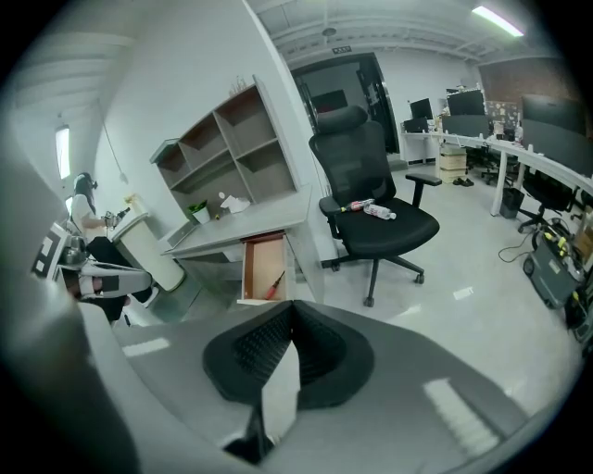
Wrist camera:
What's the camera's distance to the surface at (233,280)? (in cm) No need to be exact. 99
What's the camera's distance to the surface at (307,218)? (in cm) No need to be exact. 43
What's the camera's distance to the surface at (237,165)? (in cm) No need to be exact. 65
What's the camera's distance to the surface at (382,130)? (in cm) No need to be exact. 73
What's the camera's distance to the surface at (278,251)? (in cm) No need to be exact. 56
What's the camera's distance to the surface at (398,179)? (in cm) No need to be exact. 211
